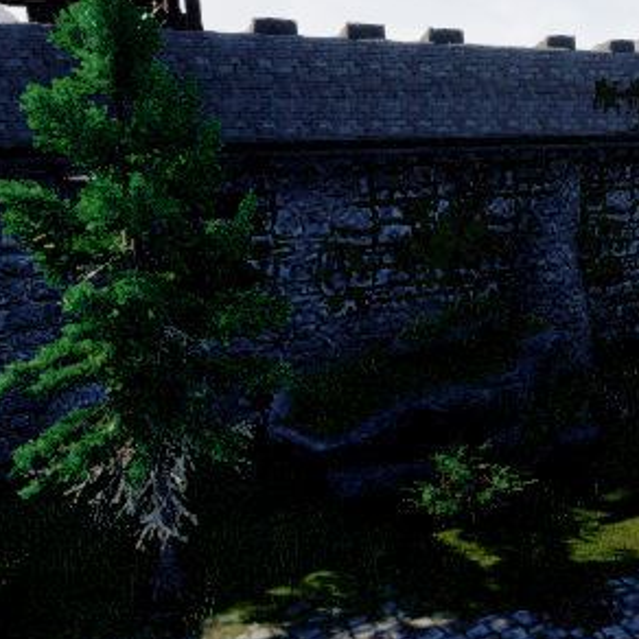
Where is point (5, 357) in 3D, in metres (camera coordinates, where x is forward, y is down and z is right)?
(18.29, 0.96, -7.36)

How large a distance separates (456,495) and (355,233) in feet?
30.4

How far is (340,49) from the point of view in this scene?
18666 millimetres

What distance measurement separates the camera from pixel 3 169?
57.1 ft

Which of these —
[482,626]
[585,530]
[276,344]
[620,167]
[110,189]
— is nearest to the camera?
[110,189]

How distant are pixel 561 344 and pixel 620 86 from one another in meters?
8.65

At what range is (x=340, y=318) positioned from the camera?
20.9m

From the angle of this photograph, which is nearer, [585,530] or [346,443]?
[585,530]

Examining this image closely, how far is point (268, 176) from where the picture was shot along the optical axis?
19249 mm

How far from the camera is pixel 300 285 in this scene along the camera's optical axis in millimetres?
20295

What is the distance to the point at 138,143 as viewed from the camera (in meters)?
10.6

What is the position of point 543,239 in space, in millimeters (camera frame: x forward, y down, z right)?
(21990, -2590, 7358)

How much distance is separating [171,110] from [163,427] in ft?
15.3

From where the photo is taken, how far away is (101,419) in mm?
11160

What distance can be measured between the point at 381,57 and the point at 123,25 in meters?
9.99

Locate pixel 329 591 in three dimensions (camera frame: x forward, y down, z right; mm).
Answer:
(12274, 4791, 236)

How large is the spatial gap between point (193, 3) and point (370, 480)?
12.4 meters

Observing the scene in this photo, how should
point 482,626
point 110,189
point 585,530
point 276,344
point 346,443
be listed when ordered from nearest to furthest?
point 110,189 < point 482,626 < point 585,530 < point 346,443 < point 276,344

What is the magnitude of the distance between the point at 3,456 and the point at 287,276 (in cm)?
839

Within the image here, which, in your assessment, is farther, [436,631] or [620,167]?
[620,167]

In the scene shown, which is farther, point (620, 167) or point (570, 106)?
point (620, 167)

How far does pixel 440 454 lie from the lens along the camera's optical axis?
14.4 metres

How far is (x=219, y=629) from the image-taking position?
1179cm
